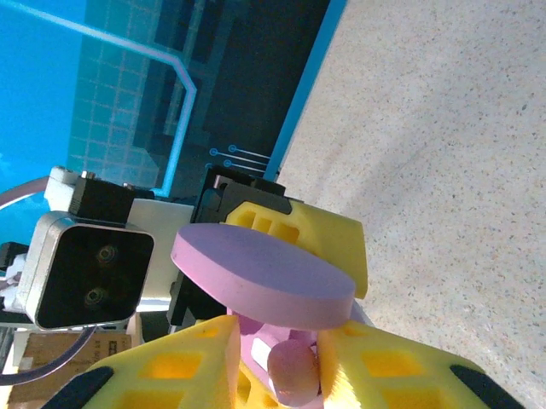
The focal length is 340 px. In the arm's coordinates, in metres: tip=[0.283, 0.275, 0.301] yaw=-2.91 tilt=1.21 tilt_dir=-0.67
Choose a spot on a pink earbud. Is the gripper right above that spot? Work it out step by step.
Pink earbud: pixel (294, 378)
Going straight down, the gripper lands at: (289, 331)
Offset right in the image ≈ 0.003 m
Offset up in the image ≈ -0.012 m
Image right, in the arm's axes = (cos(yaw), sin(yaw)) = (cos(-2.91), sin(-2.91)) = (-0.973, -0.230)
Image up, in the arm's axes = (-sin(yaw), cos(yaw)) = (0.230, -0.973)
Move = offset right * image right + offset up * image up = 0.003 * (-0.973, -0.230) + (-0.012) * (0.230, -0.973) = (-0.006, 0.011) m
New position = tip + move = (0.283, 0.275) + (-0.006, 0.011) = (0.277, 0.286) m
Distance to move = sqrt((-0.006)^2 + 0.011^2) = 0.013 m
Lined up (within 0.02 m)? 0.013 < 0.02, so yes
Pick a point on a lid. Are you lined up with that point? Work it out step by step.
Lid: pixel (265, 276)
Going straight down, the gripper lands at: (289, 331)
Offset right in the image ≈ 0.017 m, ignoring height (the point only appears left of the landing spot because of the viewpoint)
Offset up in the image ≈ 0.011 m
Image right, in the arm's axes = (cos(yaw), sin(yaw)) = (cos(-2.91), sin(-2.91)) = (-0.973, -0.230)
Image up, in the arm's axes = (-sin(yaw), cos(yaw)) = (0.230, -0.973)
Move = offset right * image right + offset up * image up = 0.017 * (-0.973, -0.230) + 0.011 * (0.230, -0.973) = (-0.014, -0.015) m
New position = tip + move = (0.283, 0.275) + (-0.014, -0.015) = (0.269, 0.260) m
Distance to move = sqrt((-0.014)^2 + (-0.015)^2) = 0.021 m
Lined up (within 0.02 m)? 0.021 >= 0.02, so no
